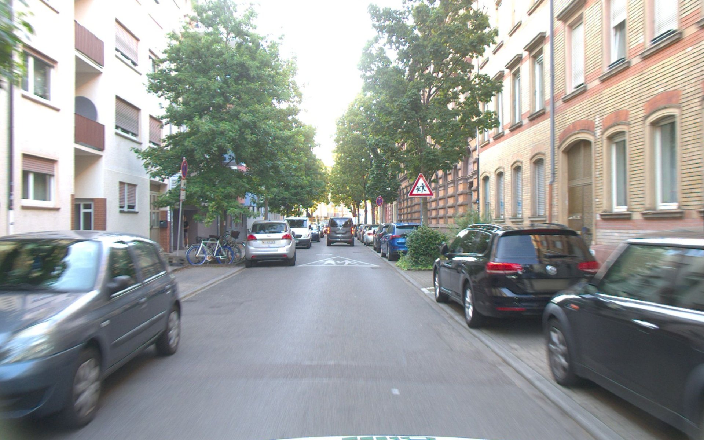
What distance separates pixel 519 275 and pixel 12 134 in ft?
42.8

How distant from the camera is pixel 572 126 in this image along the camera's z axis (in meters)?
17.2

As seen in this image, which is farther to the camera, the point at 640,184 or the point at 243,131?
the point at 243,131

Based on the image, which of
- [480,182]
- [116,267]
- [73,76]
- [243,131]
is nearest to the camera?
[116,267]

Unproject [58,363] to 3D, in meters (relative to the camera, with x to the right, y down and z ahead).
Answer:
(-2.11, 0.99, 4.16)

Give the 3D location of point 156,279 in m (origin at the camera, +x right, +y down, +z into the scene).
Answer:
(-2.18, 0.65, 6.42)

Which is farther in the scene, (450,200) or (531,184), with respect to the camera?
(450,200)

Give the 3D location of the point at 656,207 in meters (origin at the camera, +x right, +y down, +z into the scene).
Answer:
(6.50, -0.19, 12.86)

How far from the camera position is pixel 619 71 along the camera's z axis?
14.1 metres

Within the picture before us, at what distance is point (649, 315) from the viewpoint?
402 centimetres

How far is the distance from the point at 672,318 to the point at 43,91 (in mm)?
17826

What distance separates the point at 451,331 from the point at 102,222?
15.9 metres

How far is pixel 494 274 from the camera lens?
7.91 m

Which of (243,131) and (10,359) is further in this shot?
(243,131)

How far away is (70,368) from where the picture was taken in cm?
421

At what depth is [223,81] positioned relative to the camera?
69.3 feet

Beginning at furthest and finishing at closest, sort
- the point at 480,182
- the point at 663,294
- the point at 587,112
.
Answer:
1. the point at 480,182
2. the point at 587,112
3. the point at 663,294

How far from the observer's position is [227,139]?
20.2 m

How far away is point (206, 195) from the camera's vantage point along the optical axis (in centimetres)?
2072

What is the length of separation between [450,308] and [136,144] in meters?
17.5

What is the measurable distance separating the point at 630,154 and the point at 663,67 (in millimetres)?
2135

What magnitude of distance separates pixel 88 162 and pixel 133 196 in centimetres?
322

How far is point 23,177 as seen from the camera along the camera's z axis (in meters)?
15.5
